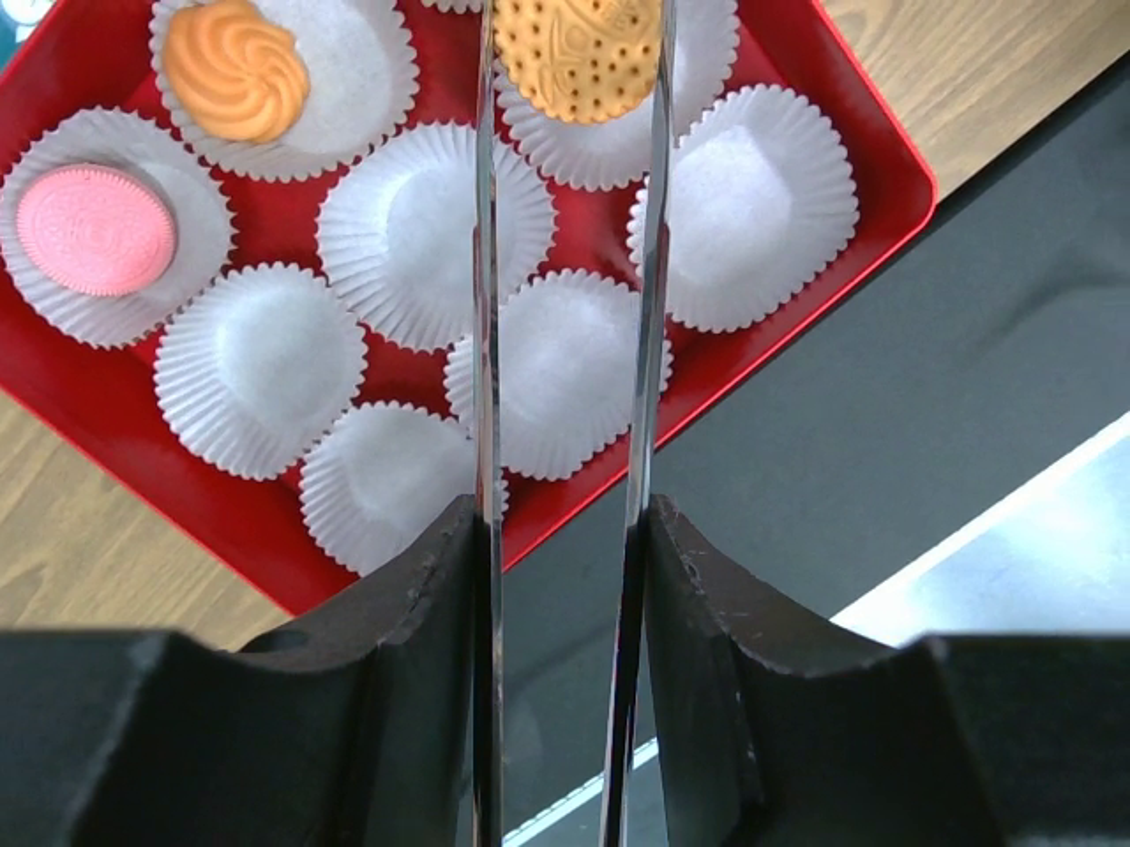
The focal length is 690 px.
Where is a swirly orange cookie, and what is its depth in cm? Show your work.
Position in the image: (235, 71)
Opposite edges: (175, 97), (294, 47)
Apparent size = √((294 - 175)² + (97 - 47)²) = 129 px
Actual size ≈ 4.0 cm
Distance = focal length × actual size / apparent size = 690 × 4.0 / 129 = 21.4 cm
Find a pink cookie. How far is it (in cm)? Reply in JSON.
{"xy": [97, 230], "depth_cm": 23.3}
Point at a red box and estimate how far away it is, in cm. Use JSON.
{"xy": [866, 124], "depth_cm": 20.5}
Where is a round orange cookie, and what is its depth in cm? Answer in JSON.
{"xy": [576, 67], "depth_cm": 18.1}
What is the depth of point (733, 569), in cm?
10.1
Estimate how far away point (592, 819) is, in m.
0.36
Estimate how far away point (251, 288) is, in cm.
23.6
